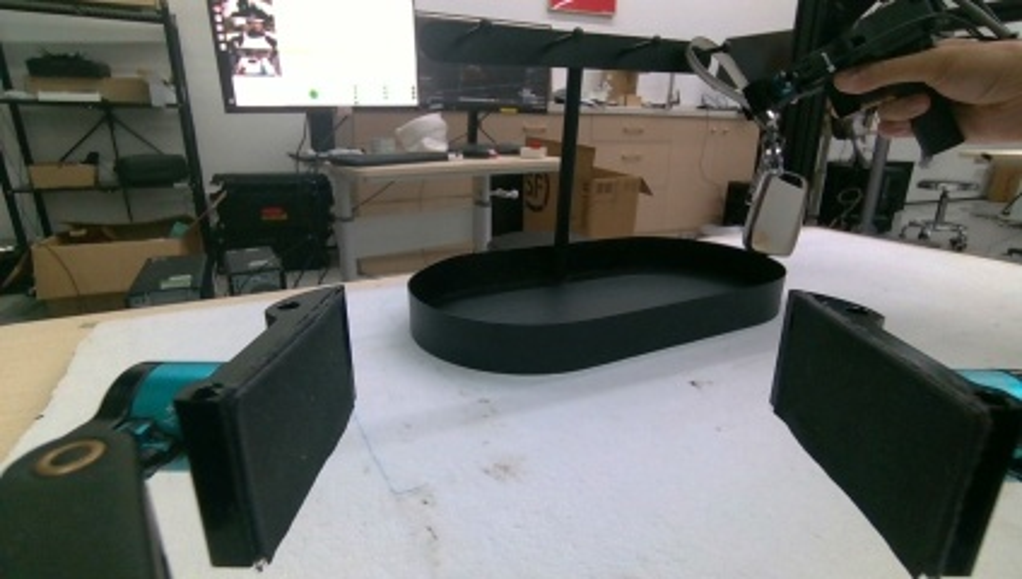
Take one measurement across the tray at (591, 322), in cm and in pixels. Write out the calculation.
Physical size ≈ 26.1 cm
Opposite edges: (410, 325), (781, 282)
Size in the image = √((781 − 410)² + (325 − 282)²) = 373 px
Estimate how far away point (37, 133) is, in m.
2.519
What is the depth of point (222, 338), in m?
0.347
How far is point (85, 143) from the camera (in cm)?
258.6
